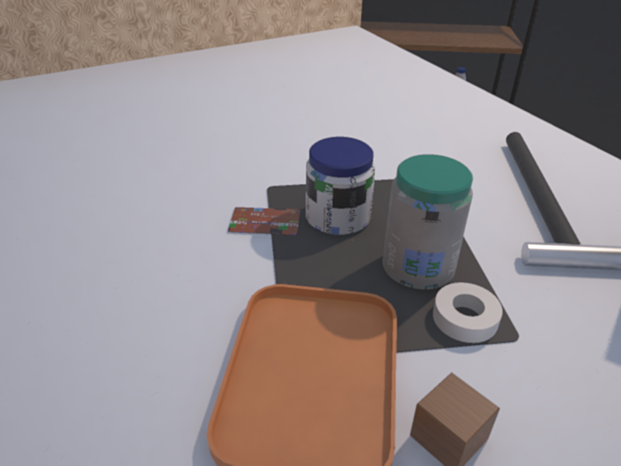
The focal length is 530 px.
> how far is the hammer seen at (556, 223) from the card seen at (265, 220) in real life
355 mm
> I'd like the distance from the camera to the jar seen at (339, 185).
596 mm
> How much is the distance from the jar seen at (339, 185) to the surface at (262, 68)?
589 mm
> Which is closer: the card seen at (265, 220), the surface at (247, 401)?
the surface at (247, 401)
